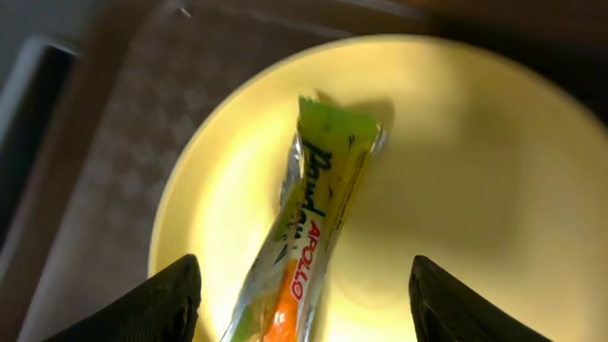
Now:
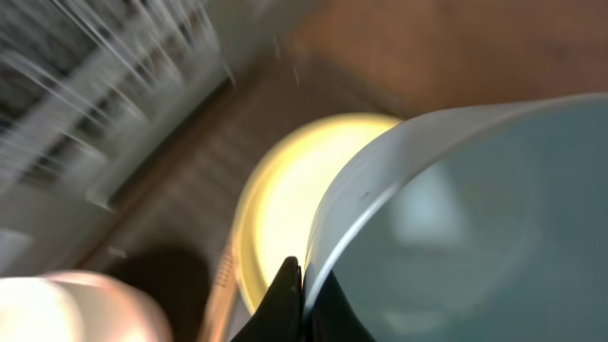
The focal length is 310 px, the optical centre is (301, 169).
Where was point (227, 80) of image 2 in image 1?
[56, 53]
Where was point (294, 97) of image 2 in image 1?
[189, 41]
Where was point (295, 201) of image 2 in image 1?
[243, 229]
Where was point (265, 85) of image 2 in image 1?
[136, 39]
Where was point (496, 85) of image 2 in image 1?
out of view
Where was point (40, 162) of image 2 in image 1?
out of view
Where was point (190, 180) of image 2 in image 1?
[74, 240]
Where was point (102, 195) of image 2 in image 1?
out of view
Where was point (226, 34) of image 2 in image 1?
out of view
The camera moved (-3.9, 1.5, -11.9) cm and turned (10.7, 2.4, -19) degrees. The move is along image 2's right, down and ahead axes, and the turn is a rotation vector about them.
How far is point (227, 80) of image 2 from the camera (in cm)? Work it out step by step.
Match in image 1: (56, 53)
Lens distortion: small
With the camera's turn undone = (56, 53) rotated by (-10.7, -2.4, 19) degrees = (94, 41)
Shift in x = 94 - 227 = -133 px
Pixels from centre = 94 - 301 = -207 px
Depth = (focal length * move right - pixels from centre * move ahead) / shift = (310 * (-3.9) - (-207) * (-11.9)) / (-133) = (-1209 - 2463.3) / (-133) = -3672.3 / (-133) = 27.6 cm
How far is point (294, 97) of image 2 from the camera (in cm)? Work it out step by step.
Match in image 1: (189, 41)
Lens distortion: small
With the camera's turn undone = (189, 41) rotated by (-10.7, -2.4, 19) degrees = (219, 73)
Shift in x = 219 - 294 = -75 px
Pixels from centre = 219 - 301 = -82 px
Depth = (focal length * move right - pixels from centre * move ahead) / shift = (310 * (-3.9) - (-82) * (-11.9)) / (-75) = (-1209 - 975.8) / (-75) = -2184.8 / (-75) = 29.1 cm
